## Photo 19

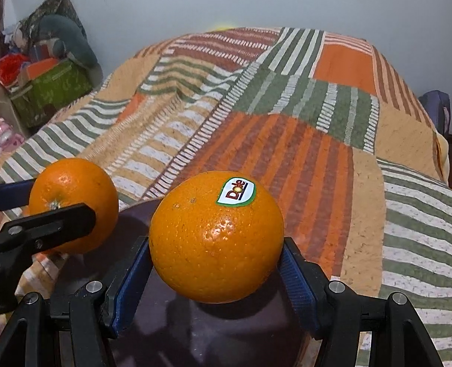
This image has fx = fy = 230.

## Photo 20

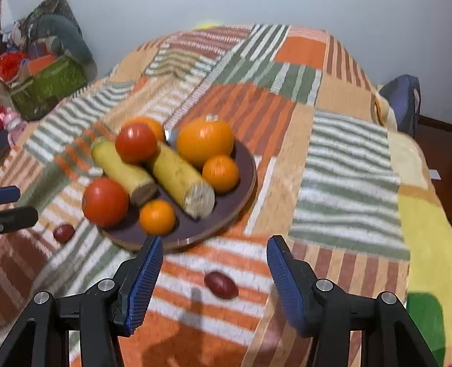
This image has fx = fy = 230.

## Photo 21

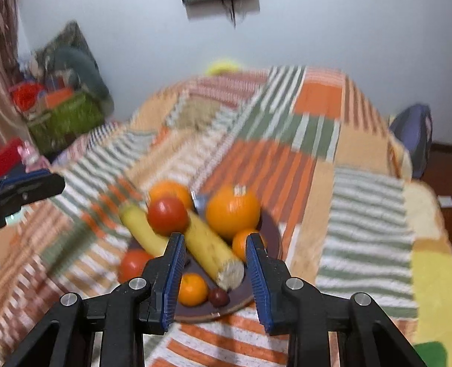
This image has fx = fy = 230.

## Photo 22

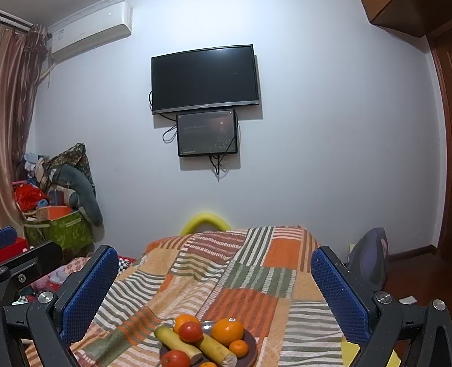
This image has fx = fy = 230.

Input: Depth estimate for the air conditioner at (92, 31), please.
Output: 134.9 centimeters
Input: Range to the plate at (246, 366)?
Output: 31.1 centimeters
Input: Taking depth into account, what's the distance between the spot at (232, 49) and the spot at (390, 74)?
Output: 127.0 centimeters
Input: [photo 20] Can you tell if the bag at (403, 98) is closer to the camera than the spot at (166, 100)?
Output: No
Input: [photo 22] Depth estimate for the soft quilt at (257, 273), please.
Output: 66.0 centimeters
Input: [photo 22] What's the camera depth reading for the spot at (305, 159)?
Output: 148.6 centimeters
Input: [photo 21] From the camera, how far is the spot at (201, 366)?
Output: 16.0 centimeters
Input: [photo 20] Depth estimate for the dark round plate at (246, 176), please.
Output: 23.9 centimeters
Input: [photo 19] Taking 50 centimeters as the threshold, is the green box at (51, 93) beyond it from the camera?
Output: Yes
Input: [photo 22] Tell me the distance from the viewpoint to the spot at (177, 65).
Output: 140.2 centimeters
